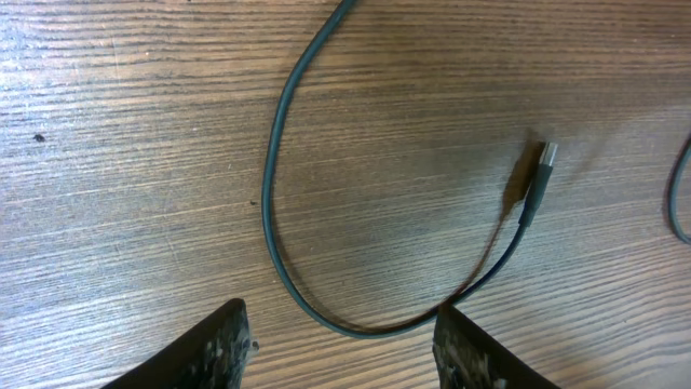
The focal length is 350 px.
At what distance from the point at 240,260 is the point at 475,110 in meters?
0.140

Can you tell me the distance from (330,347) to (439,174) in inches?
4.53

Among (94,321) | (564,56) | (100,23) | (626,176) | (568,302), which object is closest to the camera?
(100,23)

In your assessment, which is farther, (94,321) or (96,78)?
(94,321)

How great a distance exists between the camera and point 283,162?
15.9cm

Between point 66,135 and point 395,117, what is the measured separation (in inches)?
5.35

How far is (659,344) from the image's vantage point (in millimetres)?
307

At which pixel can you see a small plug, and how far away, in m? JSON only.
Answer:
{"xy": [547, 155], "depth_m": 0.200}

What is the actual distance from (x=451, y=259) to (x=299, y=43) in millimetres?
143

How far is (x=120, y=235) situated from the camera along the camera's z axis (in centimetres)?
14.8

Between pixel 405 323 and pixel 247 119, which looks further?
pixel 405 323

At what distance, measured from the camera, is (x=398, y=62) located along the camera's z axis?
0.161 m

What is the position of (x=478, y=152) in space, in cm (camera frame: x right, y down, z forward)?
(7.1, -2.3, 18.9)

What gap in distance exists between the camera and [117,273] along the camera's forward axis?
15.3 cm

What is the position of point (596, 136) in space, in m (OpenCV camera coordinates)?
(0.151, -0.036, 0.210)

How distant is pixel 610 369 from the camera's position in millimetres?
297

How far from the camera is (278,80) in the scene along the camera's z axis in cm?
14.8

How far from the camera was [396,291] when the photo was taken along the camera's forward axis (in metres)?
0.201
